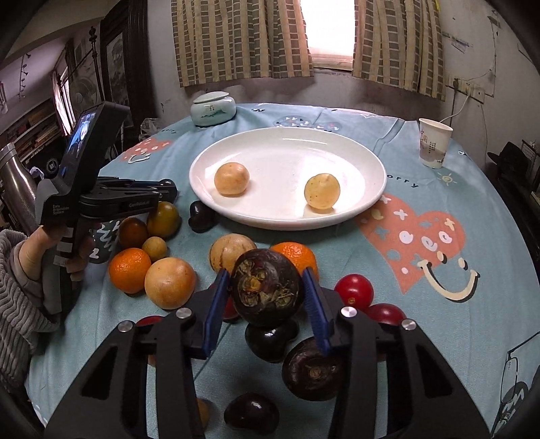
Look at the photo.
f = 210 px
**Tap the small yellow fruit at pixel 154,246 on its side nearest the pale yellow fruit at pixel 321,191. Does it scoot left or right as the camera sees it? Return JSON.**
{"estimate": "left"}

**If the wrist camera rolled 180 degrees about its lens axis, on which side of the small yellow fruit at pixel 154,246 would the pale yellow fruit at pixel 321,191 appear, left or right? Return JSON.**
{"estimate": "left"}

